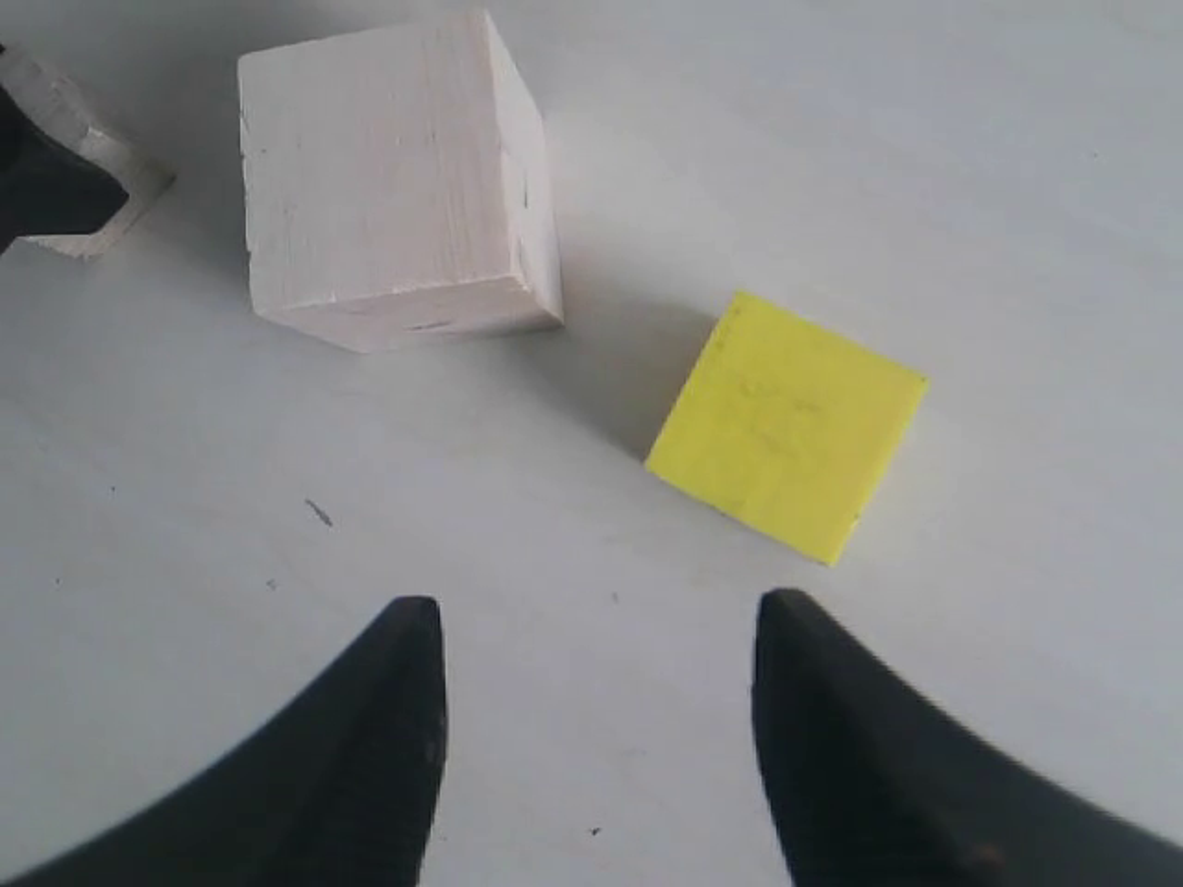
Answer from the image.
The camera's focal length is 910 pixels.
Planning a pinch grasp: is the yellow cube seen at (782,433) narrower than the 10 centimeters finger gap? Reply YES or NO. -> YES.
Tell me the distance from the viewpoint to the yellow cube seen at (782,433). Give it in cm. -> Roughly 25.9 centimeters.
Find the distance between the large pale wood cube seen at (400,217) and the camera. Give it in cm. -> Roughly 26.3 centimeters.
